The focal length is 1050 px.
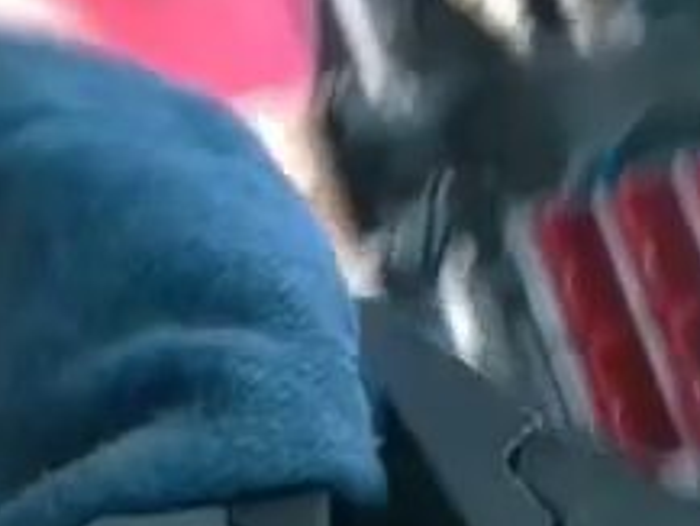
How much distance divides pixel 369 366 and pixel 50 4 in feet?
1.237

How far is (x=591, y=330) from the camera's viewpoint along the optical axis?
14.759ft

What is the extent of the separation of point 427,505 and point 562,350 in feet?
14.906

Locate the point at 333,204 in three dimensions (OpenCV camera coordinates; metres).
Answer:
(-0.012, -0.038, 0.665)

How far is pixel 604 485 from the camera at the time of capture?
2.73 inches

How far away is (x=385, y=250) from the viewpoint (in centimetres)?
69.5

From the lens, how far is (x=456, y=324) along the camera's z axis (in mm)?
758

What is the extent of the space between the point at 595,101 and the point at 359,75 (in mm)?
176

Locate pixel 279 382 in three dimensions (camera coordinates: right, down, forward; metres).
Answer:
(-0.006, 0.009, 0.082)

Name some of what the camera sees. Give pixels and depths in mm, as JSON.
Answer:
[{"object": "blue hat", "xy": [230, 459], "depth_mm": 70}]

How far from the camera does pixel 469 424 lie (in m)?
0.078

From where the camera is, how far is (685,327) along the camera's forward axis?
173.10 inches

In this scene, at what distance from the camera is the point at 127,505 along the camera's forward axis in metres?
0.065

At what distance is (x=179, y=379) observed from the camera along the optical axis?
0.084 m
